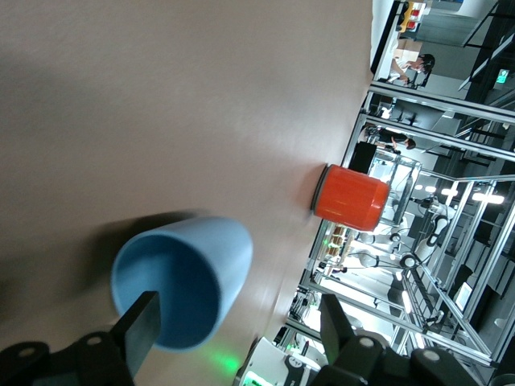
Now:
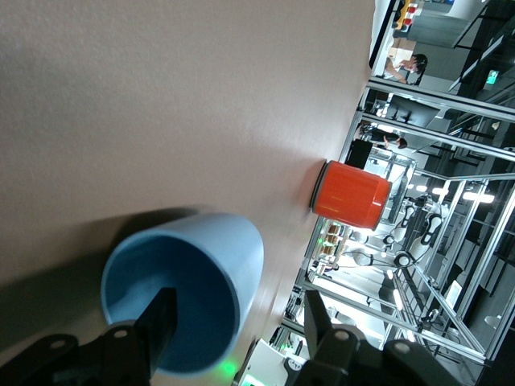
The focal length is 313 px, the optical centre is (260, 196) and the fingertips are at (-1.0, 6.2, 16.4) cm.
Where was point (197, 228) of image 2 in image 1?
[193, 230]
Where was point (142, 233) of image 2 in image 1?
[145, 233]
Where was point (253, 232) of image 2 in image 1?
[243, 233]
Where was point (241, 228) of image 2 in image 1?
[232, 231]
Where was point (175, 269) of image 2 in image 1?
[173, 266]
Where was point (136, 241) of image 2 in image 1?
[140, 240]
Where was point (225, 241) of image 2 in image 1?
[216, 242]
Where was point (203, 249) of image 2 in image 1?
[196, 249]
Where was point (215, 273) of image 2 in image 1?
[205, 271]
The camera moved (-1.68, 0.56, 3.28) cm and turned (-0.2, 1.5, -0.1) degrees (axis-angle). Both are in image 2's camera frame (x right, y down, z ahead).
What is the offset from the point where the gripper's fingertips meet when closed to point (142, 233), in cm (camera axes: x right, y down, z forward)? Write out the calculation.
Same point in image 1: (145, 233)
Lens distortion: small
With the camera's turn undone = (145, 233) rotated by (0.2, -1.5, 0.1) degrees = (136, 232)
Shift in x = 136 − 142 = -6 px, too small to triangulate
Depth by eye ≈ 15.8 cm
Right of the camera = (x − centre x) × depth / focal length = (142 − 260) × 15.8 / 313 = -6.0 cm
Down from the camera = (y − centre y) × depth / focal length = (233 − 196) × 15.8 / 313 = 1.9 cm
Offset = (right, down, depth) − fingertips = (-6.0, 1.9, 15.8) − (-1.0, 6.2, 16.4) = (-5.0, -4.3, -0.6) cm
Between the fingers? no
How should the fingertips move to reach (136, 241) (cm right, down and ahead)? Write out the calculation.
Same point in image 1: (140, 240)
Lens distortion: small
With the camera's turn undone = (140, 240) rotated by (0.2, -1.5, 0.1) degrees = (130, 239)
Shift in x = 130 − 136 = -6 px, too small to triangulate
Depth by eye ≈ 16.6 cm
Right of the camera = (x − centre x) × depth / focal length = (136 − 260) × 16.6 / 313 = -6.6 cm
Down from the camera = (y − centre y) × depth / focal length = (241 − 196) × 16.6 / 313 = 2.4 cm
Offset = (right, down, depth) − fingertips = (-6.6, 2.4, 16.6) − (-1.0, 6.2, 16.4) = (-5.6, -3.8, 0.2) cm
Between the fingers? no
